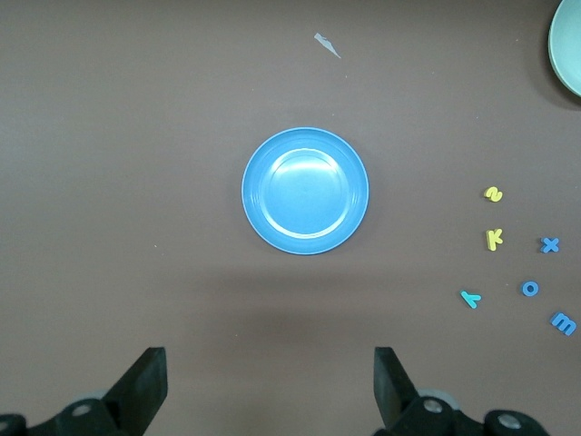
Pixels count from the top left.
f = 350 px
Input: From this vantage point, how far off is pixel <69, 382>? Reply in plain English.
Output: It's roughly 61.2 centimeters from the lens.
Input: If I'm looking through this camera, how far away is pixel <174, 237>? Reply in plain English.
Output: About 58.5 centimeters.
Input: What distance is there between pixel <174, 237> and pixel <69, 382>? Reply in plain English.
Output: ~32.4 centimeters
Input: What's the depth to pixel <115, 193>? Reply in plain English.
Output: Its depth is about 58.3 centimeters.
